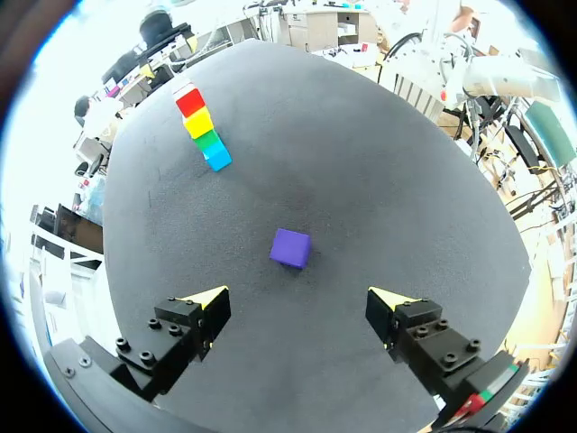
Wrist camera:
**Question:** What's the camera's distance to the purple cube @ <290, 248> (mm)?
**Answer:** 173 millimetres

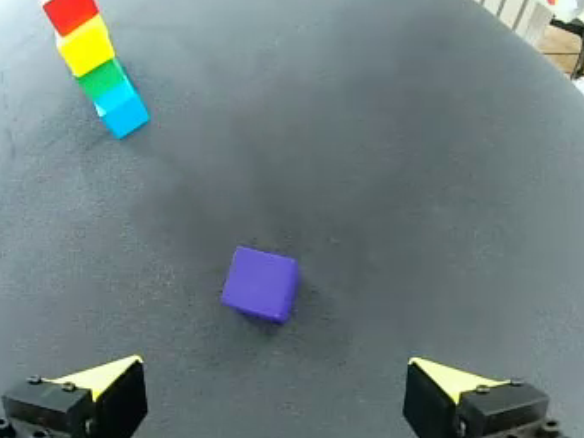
**Question:** What's the camera's distance to the purple cube @ <261, 284> (mm)?
**Answer:** 171 millimetres

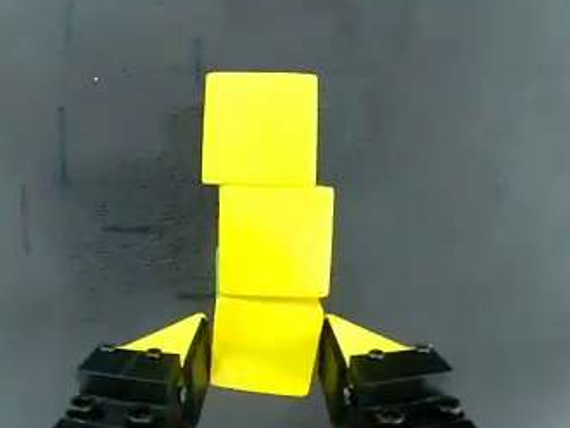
**Question:** What's the camera's distance to the end yellow cube @ <268, 356> (mm)?
**Answer:** 99 millimetres

